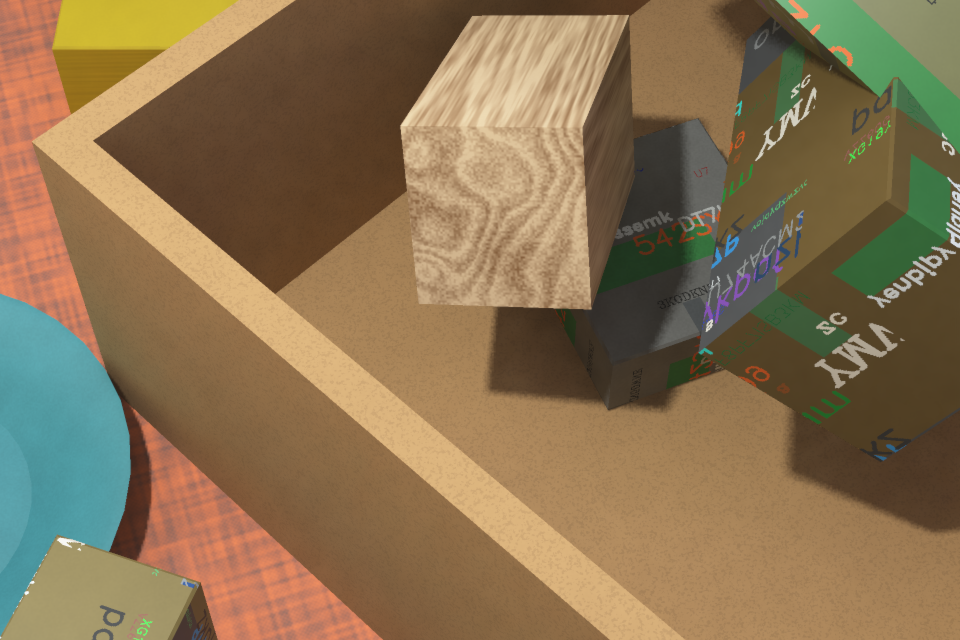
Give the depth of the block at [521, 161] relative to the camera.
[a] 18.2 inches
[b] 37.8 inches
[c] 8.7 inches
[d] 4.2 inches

[a] 18.2 inches

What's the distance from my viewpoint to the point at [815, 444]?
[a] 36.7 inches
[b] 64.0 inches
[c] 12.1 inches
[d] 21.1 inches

[d] 21.1 inches

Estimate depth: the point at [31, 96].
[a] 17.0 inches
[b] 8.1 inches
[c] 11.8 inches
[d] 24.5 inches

[d] 24.5 inches

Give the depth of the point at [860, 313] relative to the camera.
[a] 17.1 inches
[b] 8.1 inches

[a] 17.1 inches

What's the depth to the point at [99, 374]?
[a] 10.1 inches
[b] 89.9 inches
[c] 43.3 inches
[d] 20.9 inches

[d] 20.9 inches

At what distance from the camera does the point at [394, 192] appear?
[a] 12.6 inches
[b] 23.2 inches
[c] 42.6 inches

[b] 23.2 inches

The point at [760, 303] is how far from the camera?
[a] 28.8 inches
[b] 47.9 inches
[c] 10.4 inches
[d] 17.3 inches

[d] 17.3 inches

